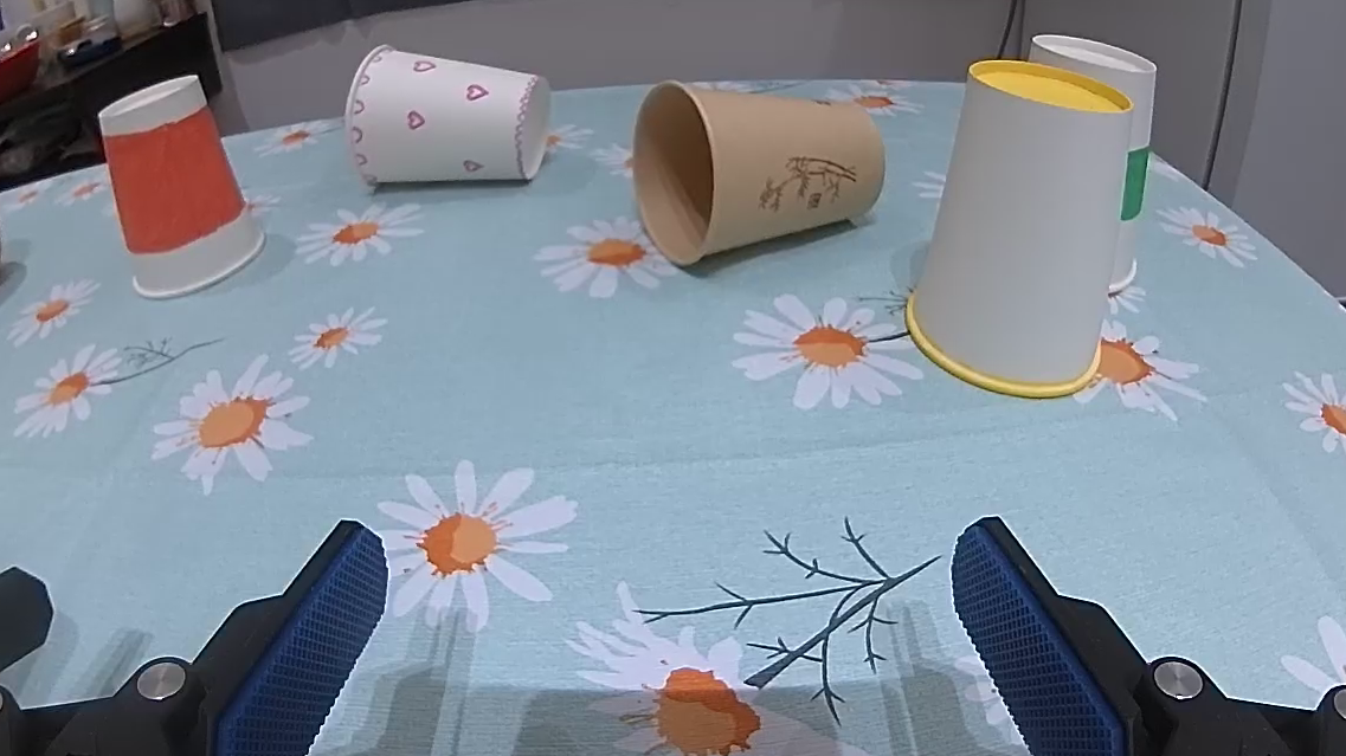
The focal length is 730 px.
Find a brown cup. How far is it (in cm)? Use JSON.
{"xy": [758, 185], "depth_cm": 25.4}
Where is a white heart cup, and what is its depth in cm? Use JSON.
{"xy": [446, 116], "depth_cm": 32.9}
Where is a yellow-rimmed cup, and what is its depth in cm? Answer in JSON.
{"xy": [1024, 226], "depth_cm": 19.0}
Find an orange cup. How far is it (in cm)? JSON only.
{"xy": [174, 187], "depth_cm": 27.0}
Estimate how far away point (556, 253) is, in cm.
29.7
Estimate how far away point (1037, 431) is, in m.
0.196
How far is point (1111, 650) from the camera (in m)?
0.071
